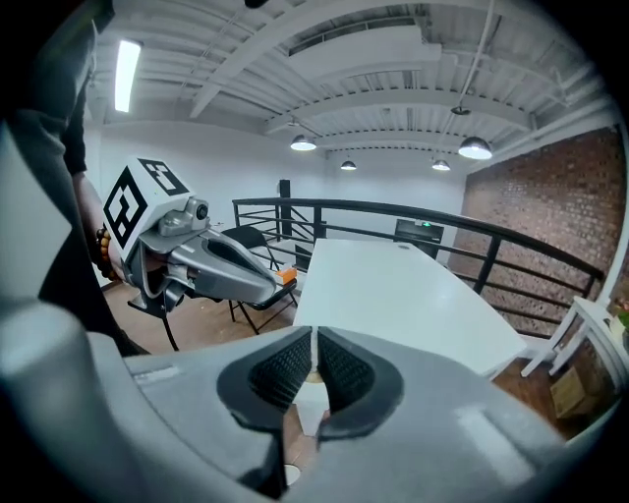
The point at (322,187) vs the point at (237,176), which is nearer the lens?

the point at (237,176)

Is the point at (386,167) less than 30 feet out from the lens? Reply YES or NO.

YES

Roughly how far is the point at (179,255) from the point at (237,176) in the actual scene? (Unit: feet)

11.8 feet

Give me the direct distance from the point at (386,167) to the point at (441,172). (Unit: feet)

6.4 feet

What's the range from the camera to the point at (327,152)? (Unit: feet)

17.2 feet

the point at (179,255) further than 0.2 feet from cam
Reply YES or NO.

YES

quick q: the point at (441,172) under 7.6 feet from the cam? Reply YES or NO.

NO

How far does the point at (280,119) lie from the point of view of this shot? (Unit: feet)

8.7 feet

